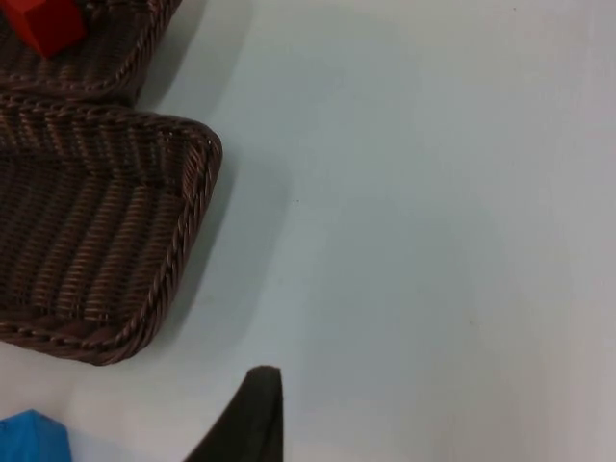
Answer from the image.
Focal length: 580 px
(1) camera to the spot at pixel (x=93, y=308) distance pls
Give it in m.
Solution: 0.425 meters.
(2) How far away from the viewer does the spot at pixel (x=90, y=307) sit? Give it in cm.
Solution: 42.5 centimeters.
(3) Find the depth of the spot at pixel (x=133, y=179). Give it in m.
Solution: 0.481 meters.
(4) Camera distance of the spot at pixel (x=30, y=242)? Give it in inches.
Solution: 18.0 inches.
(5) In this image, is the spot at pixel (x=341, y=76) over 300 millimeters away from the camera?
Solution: Yep.
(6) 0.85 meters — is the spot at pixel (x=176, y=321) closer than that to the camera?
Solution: Yep.
